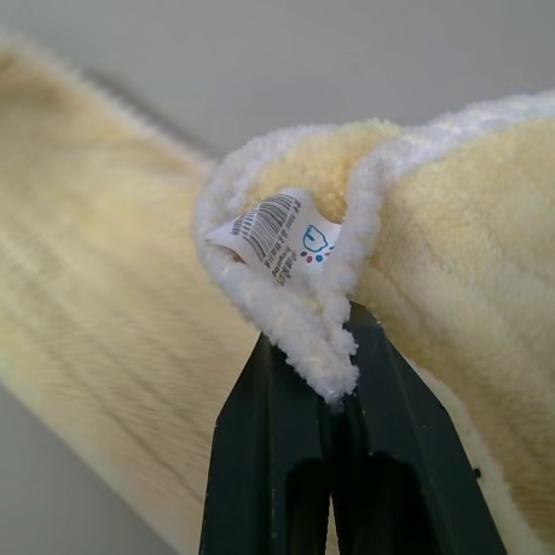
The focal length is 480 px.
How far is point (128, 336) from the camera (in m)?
0.15
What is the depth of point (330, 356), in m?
0.07
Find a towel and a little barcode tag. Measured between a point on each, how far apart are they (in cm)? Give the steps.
Towel: pixel (497, 244), depth ≈ 9.8 cm
Little barcode tag: pixel (283, 238), depth ≈ 9.0 cm
Offset across the image ≈ 4.4 cm
Depth offset = 9.8 - 9.0 = 0.8 cm
Distance = sqrt(offset across the image^2 + depth offset^2) = sqrt(4.4^2 + 0.8^2) = 4.5 cm
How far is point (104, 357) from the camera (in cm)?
15.1
